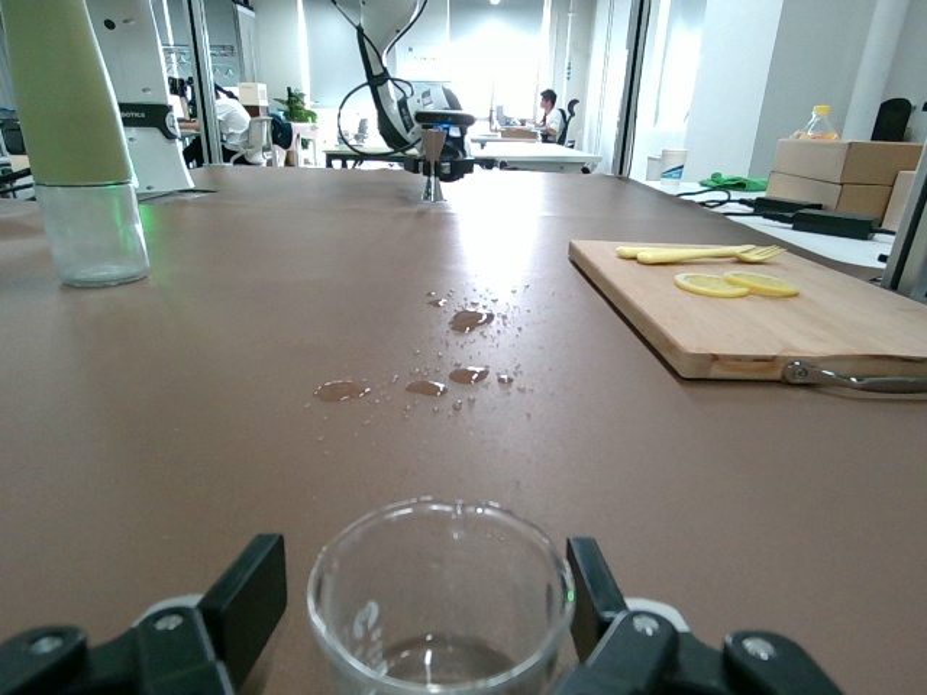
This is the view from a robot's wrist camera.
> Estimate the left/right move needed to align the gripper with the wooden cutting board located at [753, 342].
Right by 189 mm
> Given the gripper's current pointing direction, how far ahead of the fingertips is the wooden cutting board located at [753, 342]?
184 mm
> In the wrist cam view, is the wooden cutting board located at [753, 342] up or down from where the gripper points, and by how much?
Up by 43 mm
